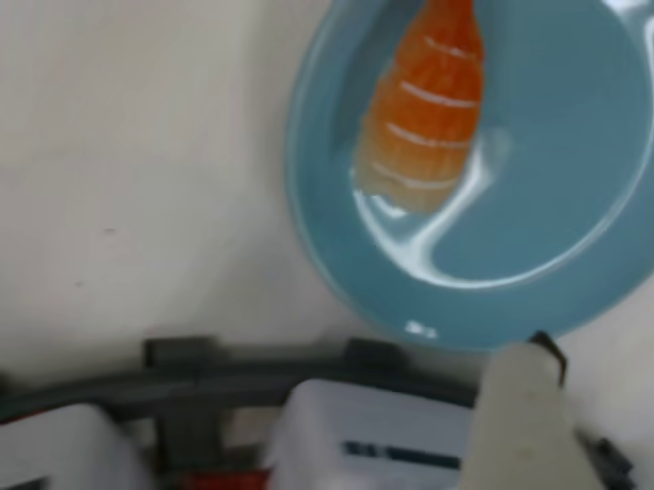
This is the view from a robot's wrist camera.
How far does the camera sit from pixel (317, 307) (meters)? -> Roughly 0.199 m.
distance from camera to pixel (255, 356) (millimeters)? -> It's about 203 mm away.
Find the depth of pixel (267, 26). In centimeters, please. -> Close to 14.5 cm.
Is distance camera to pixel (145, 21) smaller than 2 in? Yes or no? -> No.
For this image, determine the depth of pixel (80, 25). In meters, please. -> Roughly 0.135 m from the viewpoint.
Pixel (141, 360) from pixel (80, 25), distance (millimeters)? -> Around 154 mm, point to point.
